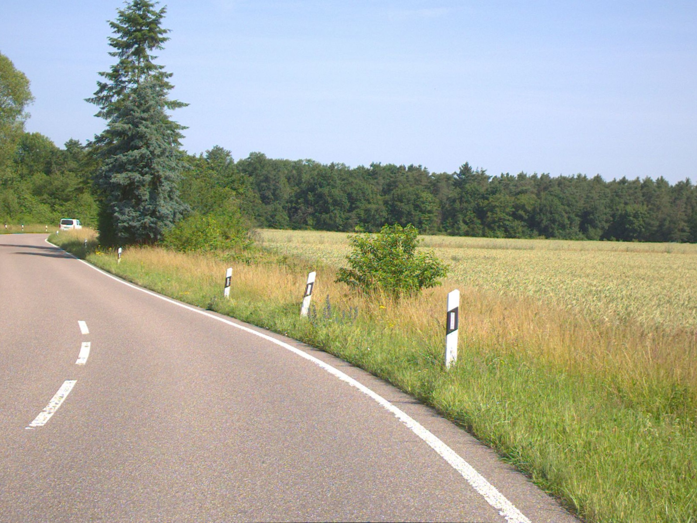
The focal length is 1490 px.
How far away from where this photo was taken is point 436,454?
34.1 ft

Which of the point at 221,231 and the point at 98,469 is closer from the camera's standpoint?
the point at 98,469

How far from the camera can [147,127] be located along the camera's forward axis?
7821cm

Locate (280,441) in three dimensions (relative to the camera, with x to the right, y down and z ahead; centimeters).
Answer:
(-51, 134, 1126)

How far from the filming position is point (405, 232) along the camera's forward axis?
29.4m

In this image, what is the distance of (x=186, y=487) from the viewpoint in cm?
919

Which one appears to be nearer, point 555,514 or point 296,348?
point 555,514

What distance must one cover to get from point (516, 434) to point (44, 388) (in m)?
6.26

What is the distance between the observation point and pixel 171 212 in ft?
255

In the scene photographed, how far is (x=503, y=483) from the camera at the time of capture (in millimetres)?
9239

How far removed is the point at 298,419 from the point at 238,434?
3.69ft

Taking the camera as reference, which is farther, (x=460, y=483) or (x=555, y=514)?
(x=460, y=483)

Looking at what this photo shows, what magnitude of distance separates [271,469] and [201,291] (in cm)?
2964

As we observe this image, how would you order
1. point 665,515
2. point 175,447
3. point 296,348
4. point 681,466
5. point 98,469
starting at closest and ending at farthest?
point 665,515 < point 681,466 < point 98,469 < point 175,447 < point 296,348

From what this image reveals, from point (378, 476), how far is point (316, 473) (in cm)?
40

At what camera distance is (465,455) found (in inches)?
408

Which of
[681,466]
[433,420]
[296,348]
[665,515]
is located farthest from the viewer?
[296,348]

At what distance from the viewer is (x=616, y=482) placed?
8906mm

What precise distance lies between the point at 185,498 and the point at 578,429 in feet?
10.7

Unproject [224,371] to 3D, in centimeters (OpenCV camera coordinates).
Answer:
(-140, 124, 1689)

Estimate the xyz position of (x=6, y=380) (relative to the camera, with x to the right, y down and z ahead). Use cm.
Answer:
(-367, 127, 1601)

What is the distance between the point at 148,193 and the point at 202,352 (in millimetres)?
59630

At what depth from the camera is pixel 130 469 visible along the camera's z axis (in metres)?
9.92
